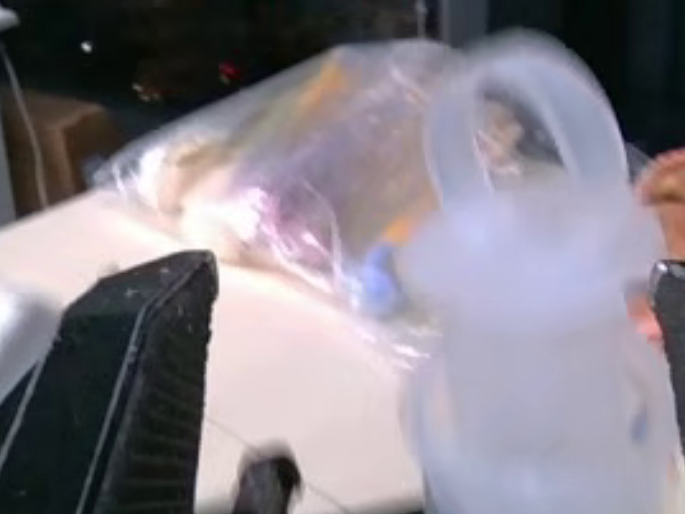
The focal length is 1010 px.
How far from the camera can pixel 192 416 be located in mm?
87

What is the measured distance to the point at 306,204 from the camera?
0.686m

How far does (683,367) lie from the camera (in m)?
0.097

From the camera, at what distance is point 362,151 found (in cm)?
72.7

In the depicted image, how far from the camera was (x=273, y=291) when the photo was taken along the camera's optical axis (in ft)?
2.187

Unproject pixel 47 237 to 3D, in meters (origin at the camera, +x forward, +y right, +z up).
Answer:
(0.772, -0.228, 0.015)

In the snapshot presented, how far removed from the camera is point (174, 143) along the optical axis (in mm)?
748

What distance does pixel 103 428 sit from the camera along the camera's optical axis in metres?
0.069

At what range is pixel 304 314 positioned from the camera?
0.647 meters

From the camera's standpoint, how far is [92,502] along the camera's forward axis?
2.52 inches
